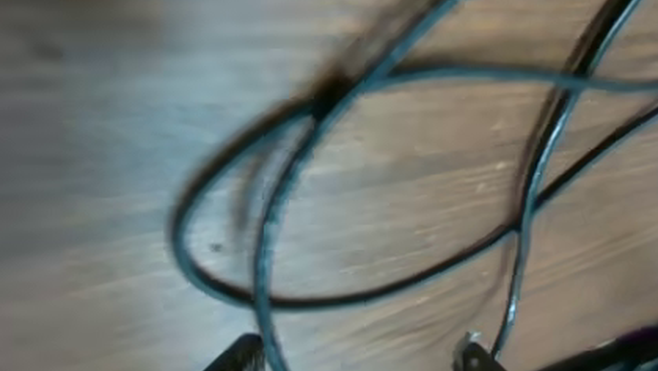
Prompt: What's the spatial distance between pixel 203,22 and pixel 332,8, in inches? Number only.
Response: 1.0

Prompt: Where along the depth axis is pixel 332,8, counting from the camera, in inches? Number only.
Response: 4.2

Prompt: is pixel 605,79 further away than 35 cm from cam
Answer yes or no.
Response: No.

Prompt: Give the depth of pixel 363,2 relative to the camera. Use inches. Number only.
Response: 4.3

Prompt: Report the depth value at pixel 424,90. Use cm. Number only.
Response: 13.4

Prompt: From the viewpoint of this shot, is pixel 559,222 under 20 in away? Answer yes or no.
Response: Yes.

